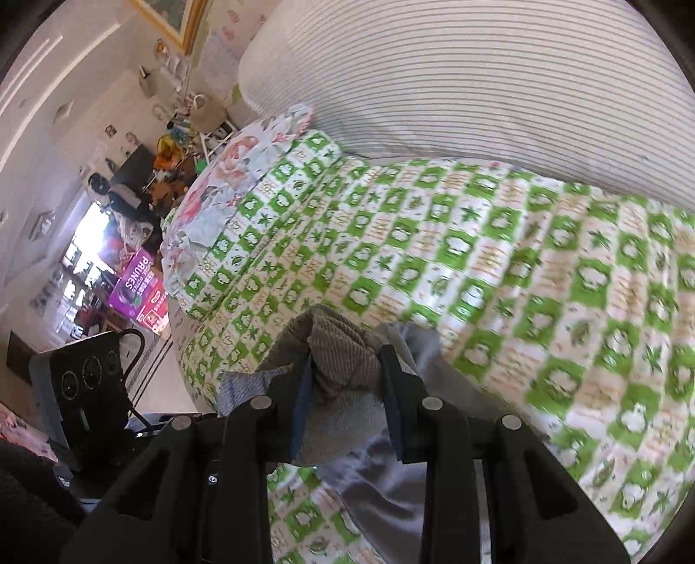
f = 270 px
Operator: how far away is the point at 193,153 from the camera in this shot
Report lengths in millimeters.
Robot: Around 1761 millimeters
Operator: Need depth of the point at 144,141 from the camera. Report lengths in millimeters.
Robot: Around 1800 millimeters
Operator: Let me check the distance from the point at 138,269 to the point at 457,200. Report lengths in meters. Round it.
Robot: Around 2.16 meters
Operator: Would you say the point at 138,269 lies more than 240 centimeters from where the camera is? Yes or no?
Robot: No
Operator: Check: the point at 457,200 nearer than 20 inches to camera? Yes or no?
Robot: Yes
